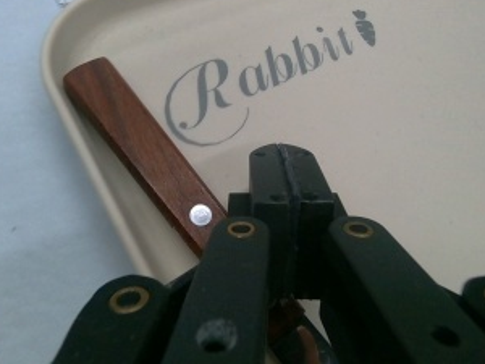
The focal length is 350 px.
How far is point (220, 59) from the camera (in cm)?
13.3
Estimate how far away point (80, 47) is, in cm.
12.1
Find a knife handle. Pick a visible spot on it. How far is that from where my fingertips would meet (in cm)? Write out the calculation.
Where the fingertips would meet: pixel (273, 176), depth ≈ 11.2 cm
Knife handle: pixel (102, 96), depth ≈ 10.5 cm
Forward = object depth - fingertip depth = 10.5 - 11.2 = -0.7 cm
Right of the fingertips ≈ -5.2 cm
Down from the fingertips ≈ -2.4 cm
Distance = √(forward² + right² + down²) = √((-0.7)² + (-5.2)² + (-2.4)²) = 5.8 cm
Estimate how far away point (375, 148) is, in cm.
12.9
